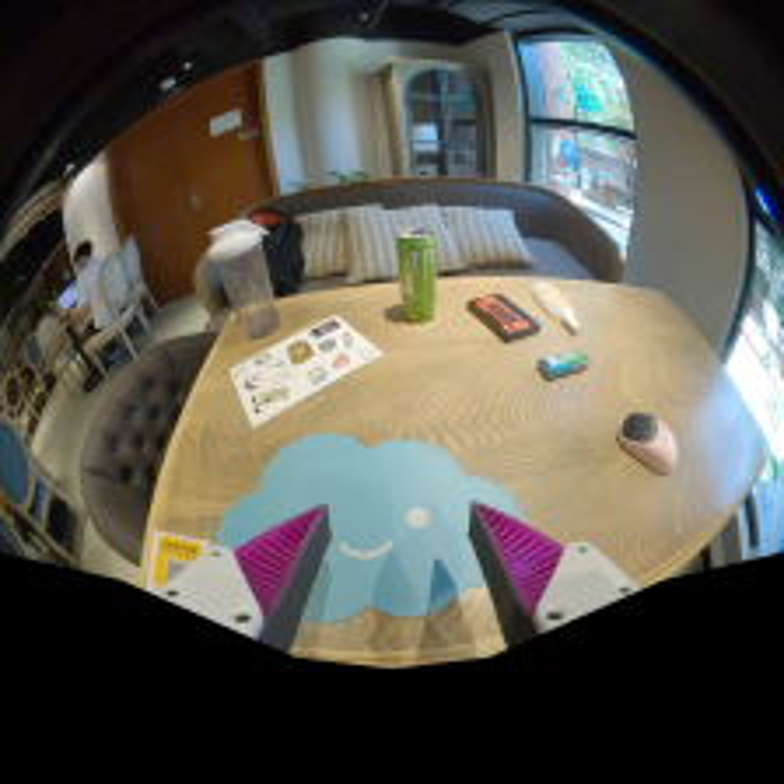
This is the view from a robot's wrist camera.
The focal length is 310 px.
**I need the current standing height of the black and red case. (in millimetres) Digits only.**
17

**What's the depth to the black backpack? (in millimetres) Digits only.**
1212

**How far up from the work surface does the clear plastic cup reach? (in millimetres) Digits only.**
207

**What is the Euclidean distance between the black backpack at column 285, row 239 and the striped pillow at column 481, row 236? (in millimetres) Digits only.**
864

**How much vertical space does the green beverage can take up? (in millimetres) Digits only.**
149

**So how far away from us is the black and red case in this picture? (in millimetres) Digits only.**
488

